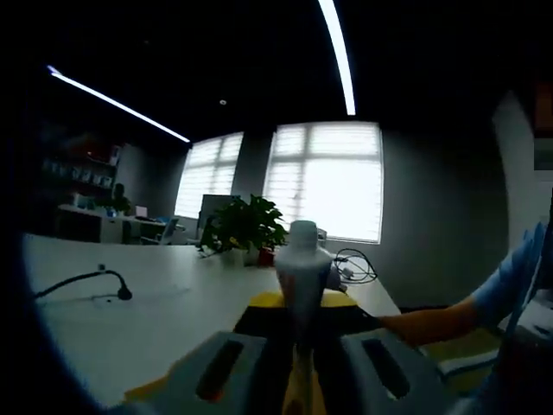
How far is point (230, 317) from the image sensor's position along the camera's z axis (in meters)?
0.33

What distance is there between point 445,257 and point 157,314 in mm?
2716

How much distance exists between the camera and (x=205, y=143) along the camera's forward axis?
344.6cm

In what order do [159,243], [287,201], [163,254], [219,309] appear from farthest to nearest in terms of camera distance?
[287,201], [159,243], [163,254], [219,309]

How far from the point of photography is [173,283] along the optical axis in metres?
0.41

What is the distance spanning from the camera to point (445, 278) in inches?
66.59

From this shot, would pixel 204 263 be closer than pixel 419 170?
Yes

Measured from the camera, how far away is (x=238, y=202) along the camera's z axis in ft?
3.07

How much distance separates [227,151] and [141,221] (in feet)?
6.68

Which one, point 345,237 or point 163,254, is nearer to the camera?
point 163,254

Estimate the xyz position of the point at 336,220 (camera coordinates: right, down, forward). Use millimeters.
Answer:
(541, 99, 2411)

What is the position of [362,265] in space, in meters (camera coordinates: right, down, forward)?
(0.467, 0.375, 1.190)

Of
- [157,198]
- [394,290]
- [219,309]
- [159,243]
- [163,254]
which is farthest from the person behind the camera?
[157,198]

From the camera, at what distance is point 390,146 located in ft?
7.25

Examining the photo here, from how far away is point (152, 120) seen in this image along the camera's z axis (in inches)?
86.94

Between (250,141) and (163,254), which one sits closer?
(163,254)

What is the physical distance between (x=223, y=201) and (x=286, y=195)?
1.03 m

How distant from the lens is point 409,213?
6.614 feet

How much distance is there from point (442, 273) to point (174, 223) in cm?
361.9

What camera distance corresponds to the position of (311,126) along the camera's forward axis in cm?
269.4

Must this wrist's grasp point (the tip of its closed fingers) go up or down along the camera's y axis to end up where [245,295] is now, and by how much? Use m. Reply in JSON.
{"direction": "down", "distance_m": 0.189}

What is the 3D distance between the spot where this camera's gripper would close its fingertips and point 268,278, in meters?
0.61

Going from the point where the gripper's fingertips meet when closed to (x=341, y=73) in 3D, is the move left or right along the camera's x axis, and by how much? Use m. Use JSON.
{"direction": "right", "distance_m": 0.466}

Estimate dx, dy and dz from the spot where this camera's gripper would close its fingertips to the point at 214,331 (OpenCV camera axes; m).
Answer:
(-0.147, 0.168, 0.133)

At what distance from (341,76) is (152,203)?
16.722ft

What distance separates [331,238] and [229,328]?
2.20 metres

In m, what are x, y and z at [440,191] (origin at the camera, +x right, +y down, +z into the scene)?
(1.939, -0.285, 1.878)
